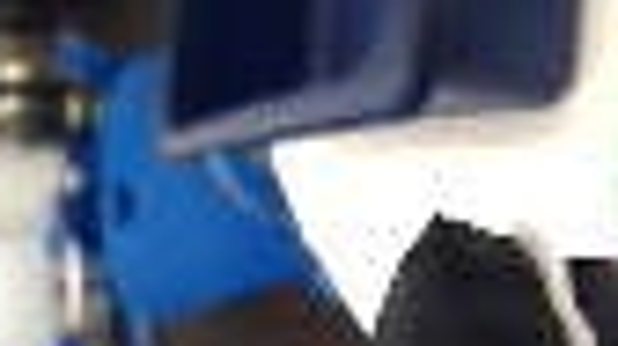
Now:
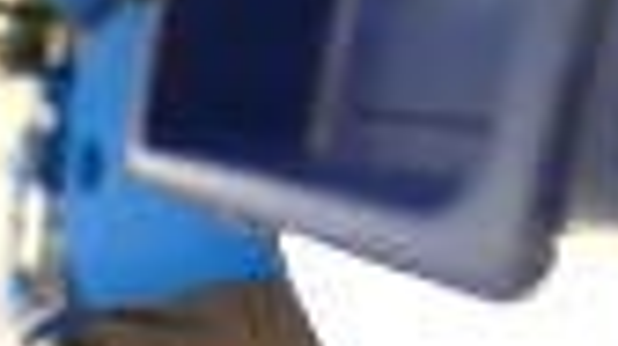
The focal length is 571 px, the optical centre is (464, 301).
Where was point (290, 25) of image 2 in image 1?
[275, 17]
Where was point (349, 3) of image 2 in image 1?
out of view
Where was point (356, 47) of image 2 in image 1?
[332, 27]
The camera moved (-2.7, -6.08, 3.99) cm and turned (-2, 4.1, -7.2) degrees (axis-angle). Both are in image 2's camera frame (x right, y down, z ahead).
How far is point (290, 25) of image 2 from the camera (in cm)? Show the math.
Match in image 1: (275, 17)
Lens distortion: too large to triangulate
Estimated depth ≈ 26.1 cm
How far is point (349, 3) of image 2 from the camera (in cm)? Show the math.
Match in image 1: out of view, so can't triangulate
Estimated depth ≈ 27.3 cm
